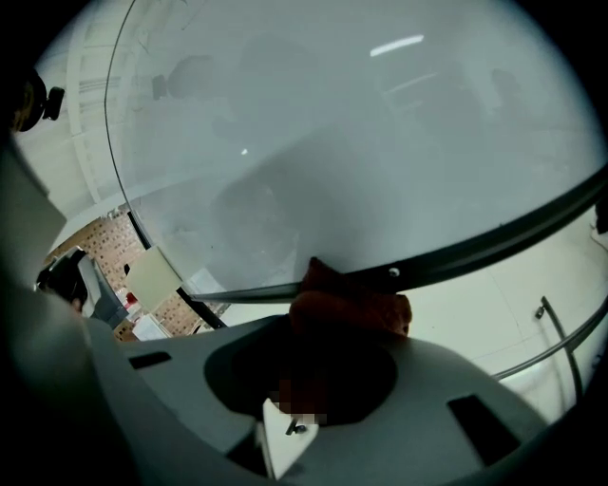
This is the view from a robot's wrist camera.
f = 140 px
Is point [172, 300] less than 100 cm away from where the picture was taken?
No

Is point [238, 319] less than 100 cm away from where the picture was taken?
No

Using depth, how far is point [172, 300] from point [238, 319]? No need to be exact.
108 cm

